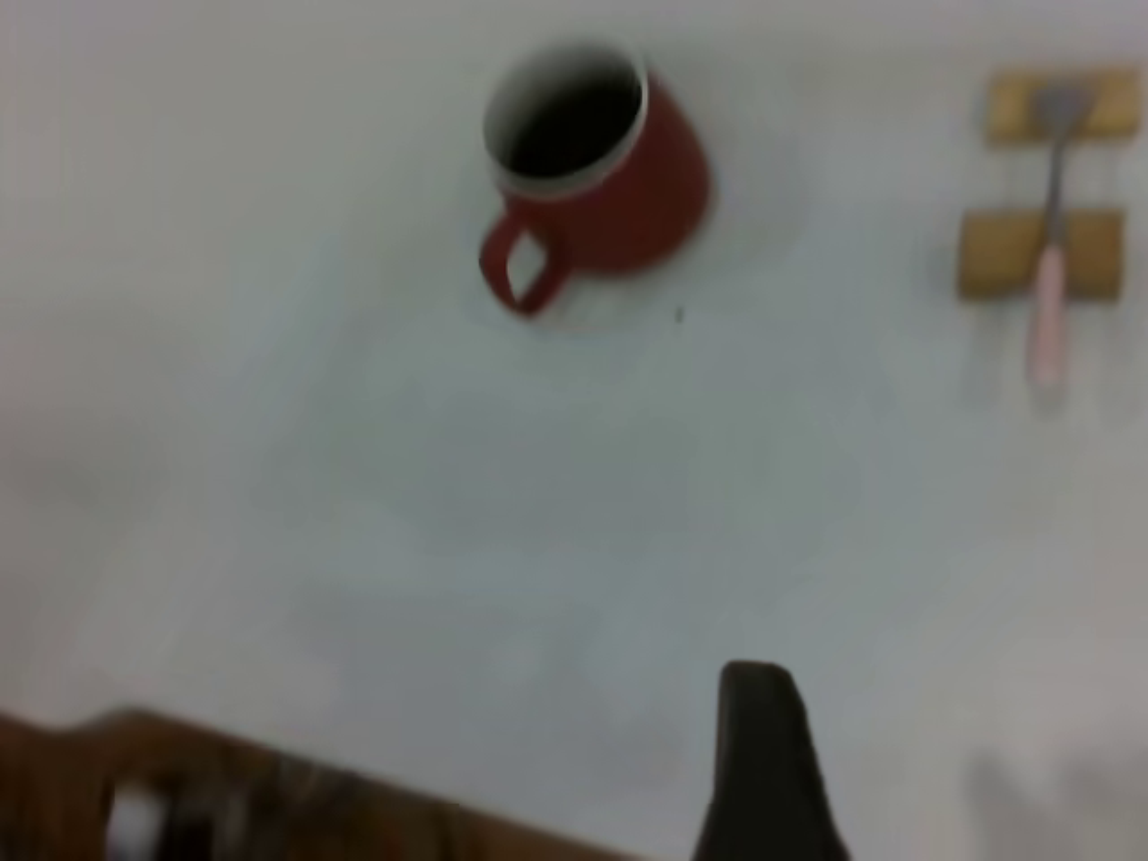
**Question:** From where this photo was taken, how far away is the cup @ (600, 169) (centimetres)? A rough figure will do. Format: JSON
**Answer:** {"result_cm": 45}

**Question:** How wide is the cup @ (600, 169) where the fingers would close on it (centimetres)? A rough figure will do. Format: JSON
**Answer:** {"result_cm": 9}

